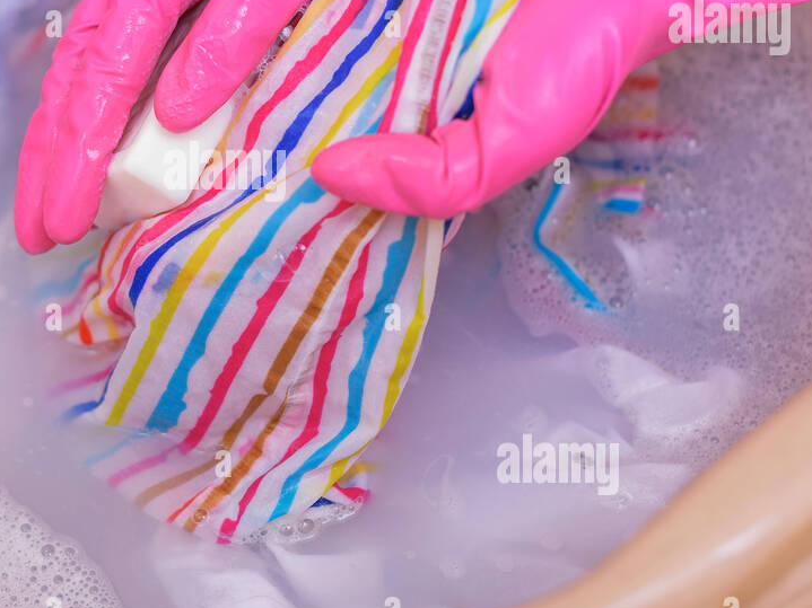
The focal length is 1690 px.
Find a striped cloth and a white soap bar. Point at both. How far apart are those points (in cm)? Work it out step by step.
Striped cloth: at (285, 258), depth ~ 52.2 cm
White soap bar: at (157, 166), depth ~ 52.5 cm
Difference across the image ~ 4.9 cm
Depth difference = 52.5 - 52.2 = 0.3 cm
Total distance = sqrt(difference across the image**2 + depth difference**2) = sqrt(4.9**2 + 0.3**2) = 4.9 cm
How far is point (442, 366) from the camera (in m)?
0.610
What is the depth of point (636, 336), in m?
0.612
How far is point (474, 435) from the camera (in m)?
0.598
